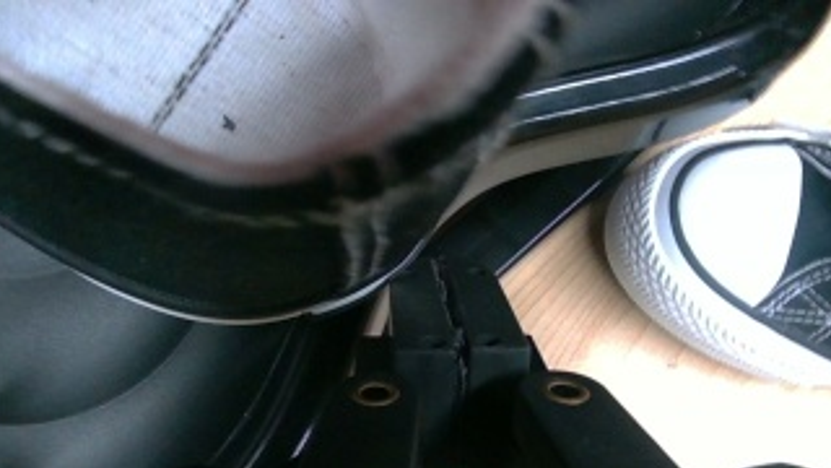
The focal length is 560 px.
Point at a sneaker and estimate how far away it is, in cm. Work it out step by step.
Location: (775, 224)
Edge pixels: (763, 375), (804, 129)
Size in the image = √((804 − 763)² + (375 − 129)²) = 249 px
Real size ≈ 8.9 cm
Distance = focal length × real size / size in the image = 560 × 8.9 / 249 = 20.0 cm
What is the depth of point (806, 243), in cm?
18.4
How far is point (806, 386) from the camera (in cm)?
21.8
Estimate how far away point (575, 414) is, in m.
0.073
